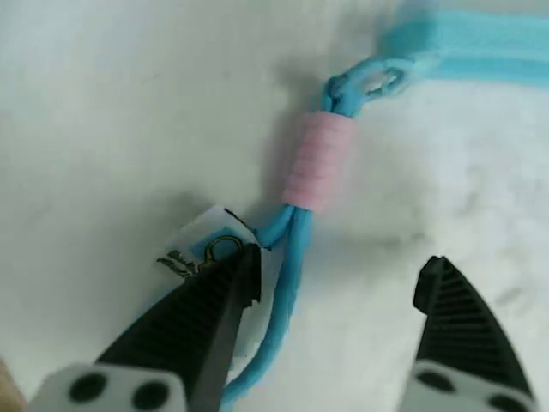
From where the picture was taken, the point at (x=81, y=128) is about 15 cm away.
Relative to the camera, the point at (x=17, y=145) sits at a depth of 15 cm.
The camera is separated from the point at (x=150, y=228) by 15 cm.
